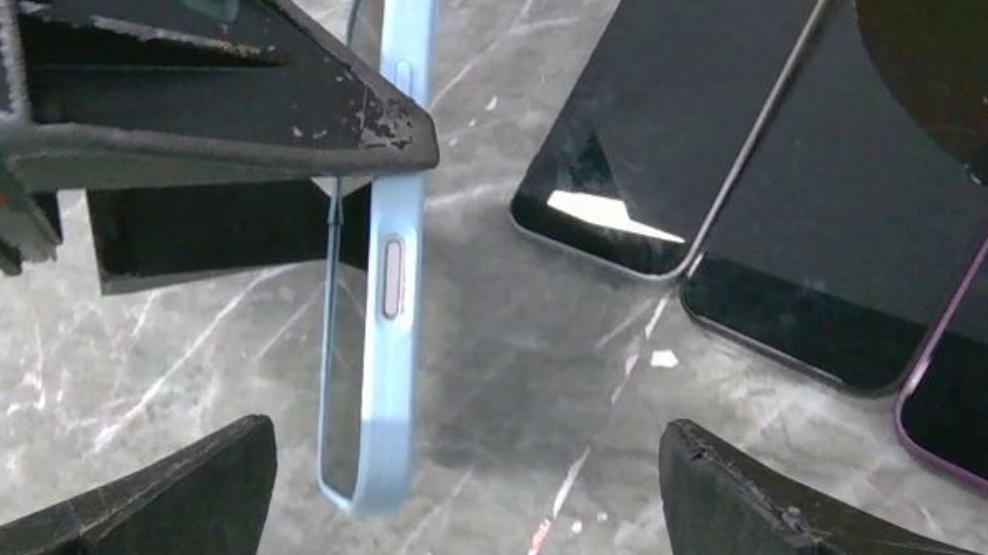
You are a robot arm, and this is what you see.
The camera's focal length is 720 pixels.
Give the straight-line distance between the light-blue rubbery phone case at (410, 40) and the tool tip. (Unit: centimetres)
=> The fingertips are 8.9 cm from the light-blue rubbery phone case at (410, 40).
Range to the glossy black phone at (851, 226)? (Unit: centimetres)
=> Roughly 21.6 cm.
How far left or right of the fingertips is the glossy black phone at (851, 226)? (Unit: centimetres)
=> Close to 11.3 cm to the right.
